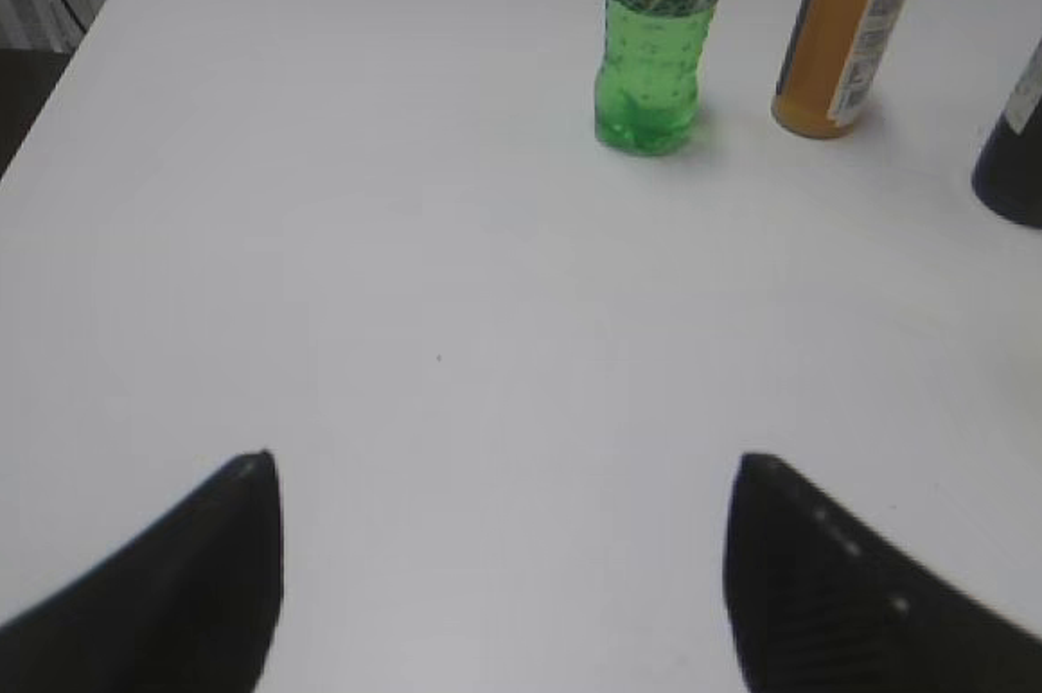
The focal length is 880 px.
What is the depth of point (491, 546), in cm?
33.2
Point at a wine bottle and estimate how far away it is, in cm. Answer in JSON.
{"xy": [1019, 149], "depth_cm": 43.7}
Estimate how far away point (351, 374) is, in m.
0.384
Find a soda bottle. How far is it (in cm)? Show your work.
Location: (658, 31)
Edge pixels: (605, 0), (710, 22)
Span in pixels = √((710 − 605)² + (22 − 0)²) = 107 px
Real span ≈ 5.2 cm
Depth = focal length × real span / span in pixels = 880 × 5.2 / 107 = 42.8 cm
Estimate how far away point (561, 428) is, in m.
0.368
